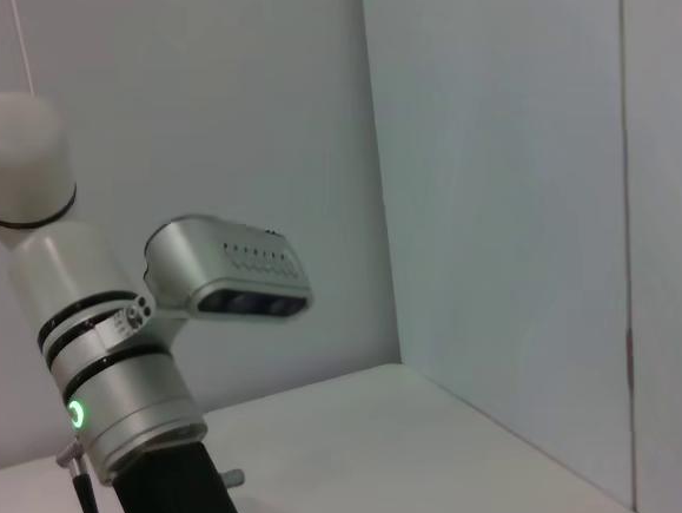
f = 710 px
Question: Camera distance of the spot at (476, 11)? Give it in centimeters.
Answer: 61.7

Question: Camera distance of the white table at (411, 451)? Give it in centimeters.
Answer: 70.9

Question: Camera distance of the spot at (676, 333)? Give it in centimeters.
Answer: 48.7

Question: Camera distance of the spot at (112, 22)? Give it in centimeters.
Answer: 72.5

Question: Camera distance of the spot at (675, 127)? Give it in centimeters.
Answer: 45.2

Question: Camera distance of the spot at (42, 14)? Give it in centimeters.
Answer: 69.8

